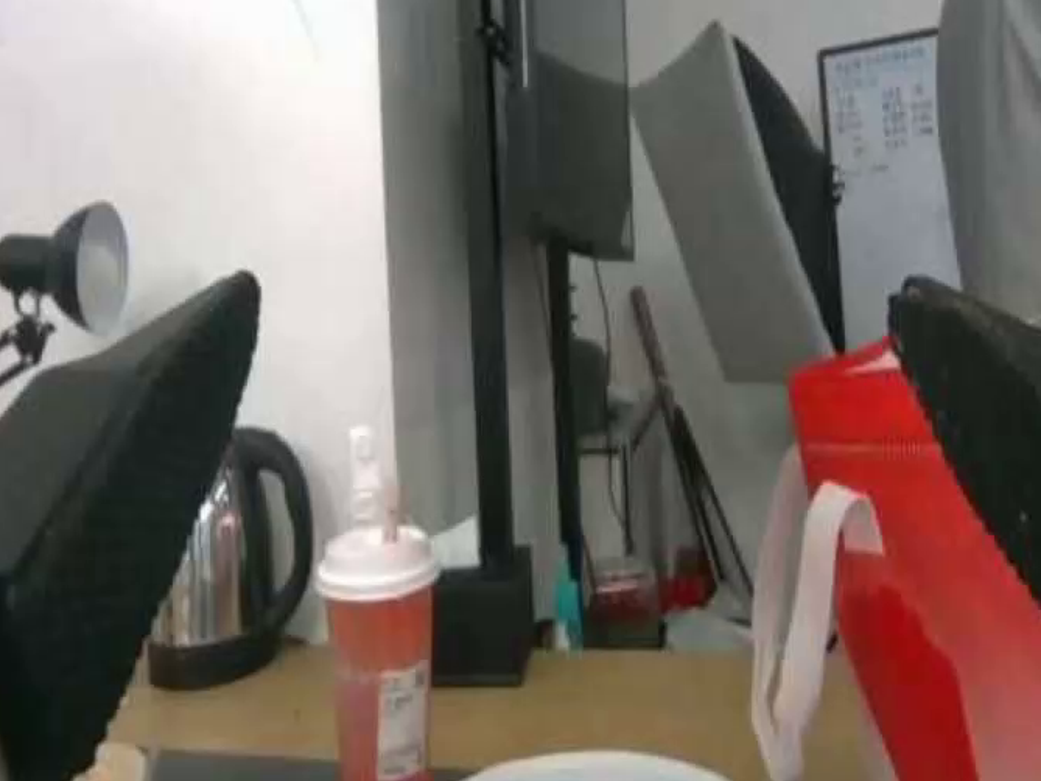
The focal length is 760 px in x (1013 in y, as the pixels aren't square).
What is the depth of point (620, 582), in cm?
149.1
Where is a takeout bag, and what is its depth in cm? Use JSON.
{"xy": [914, 609], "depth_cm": 31.9}
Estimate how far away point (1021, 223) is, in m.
0.986
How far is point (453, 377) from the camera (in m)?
1.162
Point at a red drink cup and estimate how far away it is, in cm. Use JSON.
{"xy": [378, 655], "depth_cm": 51.7}
